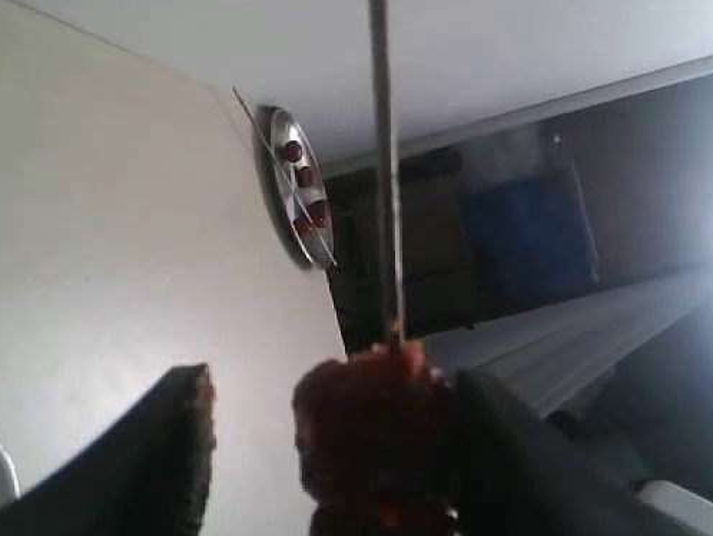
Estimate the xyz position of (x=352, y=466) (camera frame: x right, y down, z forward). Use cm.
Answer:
(-0.1, 3.1, 11.3)

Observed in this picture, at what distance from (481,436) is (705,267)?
2528 mm

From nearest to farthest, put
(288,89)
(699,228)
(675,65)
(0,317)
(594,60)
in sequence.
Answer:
(0,317), (288,89), (594,60), (675,65), (699,228)

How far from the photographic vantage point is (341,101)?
0.900 metres

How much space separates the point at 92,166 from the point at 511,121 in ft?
3.486

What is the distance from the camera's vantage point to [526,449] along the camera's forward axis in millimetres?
91

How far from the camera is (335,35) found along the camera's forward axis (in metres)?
0.628

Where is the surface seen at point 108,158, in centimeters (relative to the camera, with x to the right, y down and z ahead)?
(-16.2, -7.1, 45.2)

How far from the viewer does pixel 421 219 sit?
11.398ft

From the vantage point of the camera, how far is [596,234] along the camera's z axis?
326.9 cm

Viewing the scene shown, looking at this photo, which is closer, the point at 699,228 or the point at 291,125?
the point at 291,125

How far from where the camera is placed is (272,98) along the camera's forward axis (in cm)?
78.1

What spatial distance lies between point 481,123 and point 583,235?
82.01 inches

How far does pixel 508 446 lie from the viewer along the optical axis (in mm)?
93

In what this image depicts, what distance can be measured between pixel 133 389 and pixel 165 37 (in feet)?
0.857

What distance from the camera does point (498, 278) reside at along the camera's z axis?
11.032 ft

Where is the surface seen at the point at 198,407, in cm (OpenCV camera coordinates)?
(-2.4, 2.1, 10.6)

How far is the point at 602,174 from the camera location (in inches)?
129.91

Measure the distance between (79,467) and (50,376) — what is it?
29.5 cm

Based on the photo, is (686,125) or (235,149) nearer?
(235,149)

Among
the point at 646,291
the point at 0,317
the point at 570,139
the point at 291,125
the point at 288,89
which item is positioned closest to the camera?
the point at 0,317

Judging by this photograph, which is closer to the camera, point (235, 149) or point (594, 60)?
point (235, 149)

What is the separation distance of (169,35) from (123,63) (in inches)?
1.58
